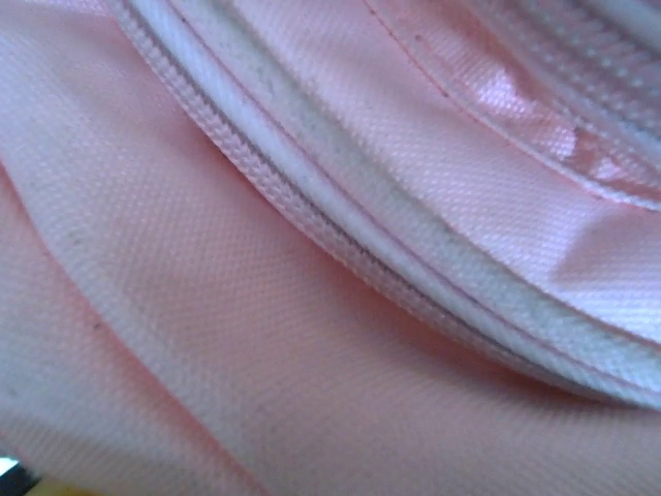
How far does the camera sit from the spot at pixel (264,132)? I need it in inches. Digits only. 3.6
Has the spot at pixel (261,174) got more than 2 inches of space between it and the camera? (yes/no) Yes.
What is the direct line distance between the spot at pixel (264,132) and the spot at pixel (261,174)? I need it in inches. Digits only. 0.4
